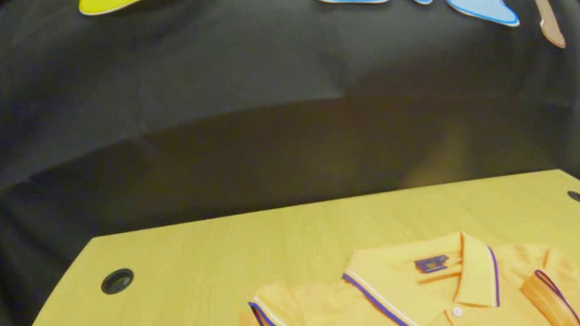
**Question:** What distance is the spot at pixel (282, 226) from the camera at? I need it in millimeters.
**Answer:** ~377 mm

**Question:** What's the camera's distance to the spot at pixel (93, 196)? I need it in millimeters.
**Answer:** ~411 mm

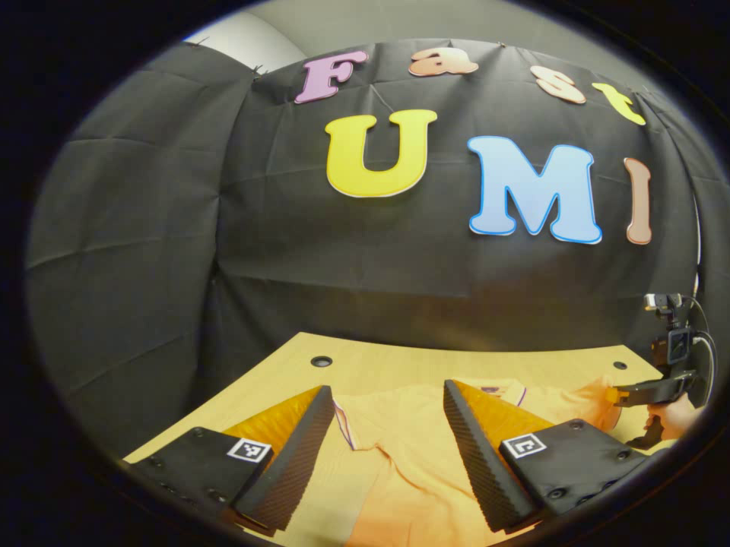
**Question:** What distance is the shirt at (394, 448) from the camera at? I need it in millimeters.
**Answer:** ~188 mm

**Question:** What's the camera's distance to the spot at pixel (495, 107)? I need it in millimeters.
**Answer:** ~343 mm

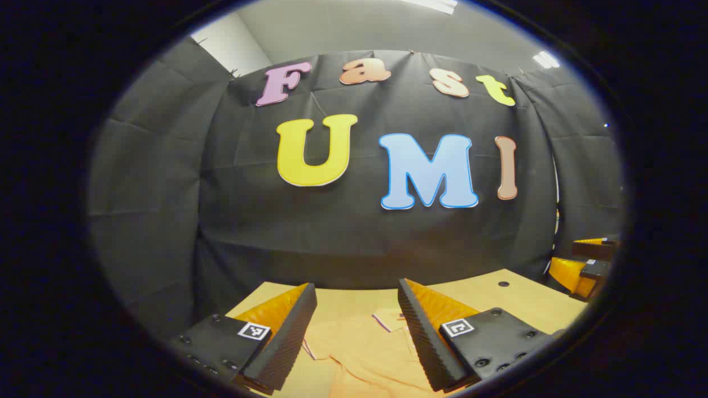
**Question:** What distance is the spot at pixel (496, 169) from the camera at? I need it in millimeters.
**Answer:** ~447 mm

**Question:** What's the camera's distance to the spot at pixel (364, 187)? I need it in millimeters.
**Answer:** ~460 mm

